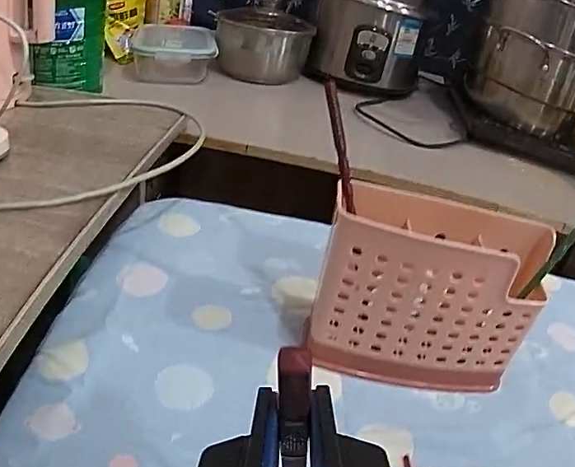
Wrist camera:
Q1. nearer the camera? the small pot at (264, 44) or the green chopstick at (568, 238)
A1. It's the green chopstick.

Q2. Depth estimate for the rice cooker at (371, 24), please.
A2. The rice cooker at (371, 24) sits about 85.1 cm away.

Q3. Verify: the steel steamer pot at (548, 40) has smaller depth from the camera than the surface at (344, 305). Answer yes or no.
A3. No.

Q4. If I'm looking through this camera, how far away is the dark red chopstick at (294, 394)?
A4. That's 10.6 cm.

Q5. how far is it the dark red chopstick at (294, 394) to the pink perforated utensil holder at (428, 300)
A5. Straight line: 27.9 cm.

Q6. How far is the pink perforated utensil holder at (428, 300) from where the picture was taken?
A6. Looks like 36.5 cm.

